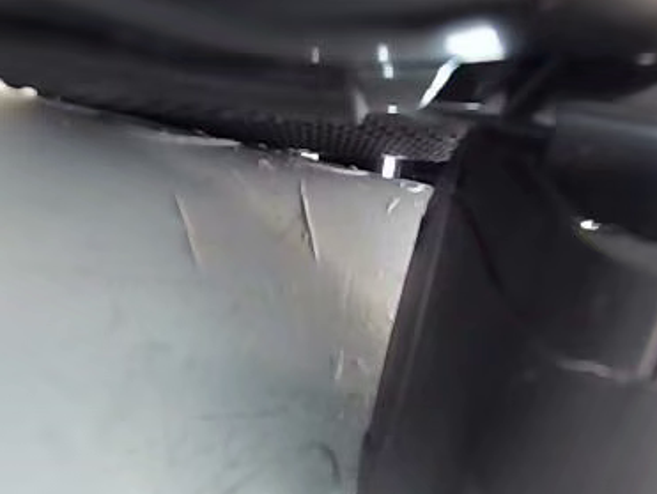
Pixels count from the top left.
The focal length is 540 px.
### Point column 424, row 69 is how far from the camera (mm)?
approx. 65 millimeters

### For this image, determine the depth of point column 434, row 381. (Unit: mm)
approx. 70 millimeters

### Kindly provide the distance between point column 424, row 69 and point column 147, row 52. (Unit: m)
approx. 0.035 meters

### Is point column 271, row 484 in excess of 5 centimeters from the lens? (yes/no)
yes

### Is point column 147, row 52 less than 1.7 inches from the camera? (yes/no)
no

